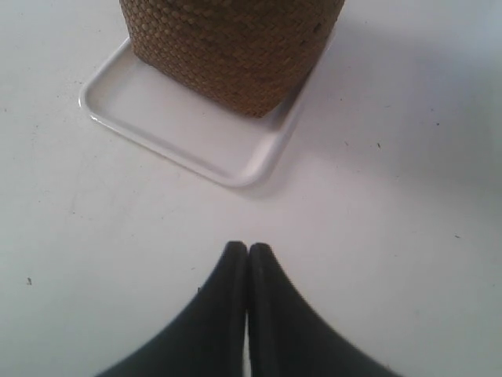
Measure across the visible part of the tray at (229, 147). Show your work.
Real size ≈ 21.0 cm
Edge pixels: (81, 91), (288, 136)
Size in pixels = √((288 − 81)² + (136 − 91)²) = 212 px
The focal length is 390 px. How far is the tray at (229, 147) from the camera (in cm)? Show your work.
Distance from the camera = focal length × real size / size in pixels = 390 × 21.0 / 212 = 38.6 cm
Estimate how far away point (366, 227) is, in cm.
35.1
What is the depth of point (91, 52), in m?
0.412
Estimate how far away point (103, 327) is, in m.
0.293
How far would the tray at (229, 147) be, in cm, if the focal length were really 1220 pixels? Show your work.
Distance from the camera = focal length × real size / size in pixels = 1220 × 21.0 / 212 = 120.8 cm
